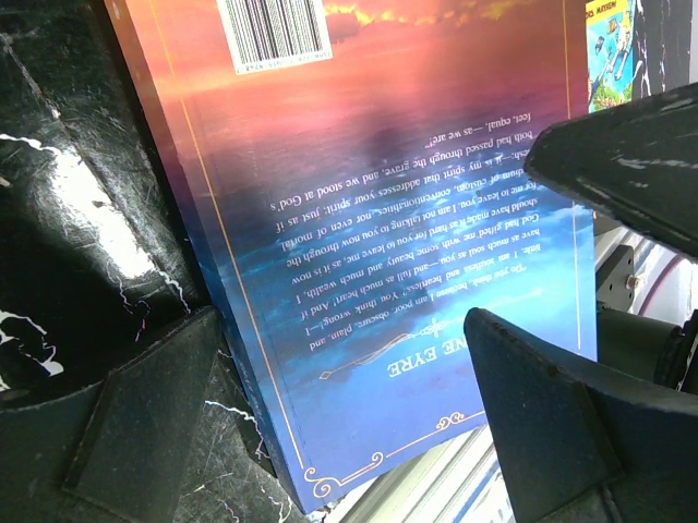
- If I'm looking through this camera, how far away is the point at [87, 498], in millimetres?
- 73 mm
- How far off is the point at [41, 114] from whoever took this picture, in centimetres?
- 11.3 cm
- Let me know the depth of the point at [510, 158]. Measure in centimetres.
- 15.8 cm
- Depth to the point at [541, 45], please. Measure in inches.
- 5.9 in
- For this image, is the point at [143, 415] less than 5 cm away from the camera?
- no
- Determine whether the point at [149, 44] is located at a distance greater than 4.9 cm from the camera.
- yes
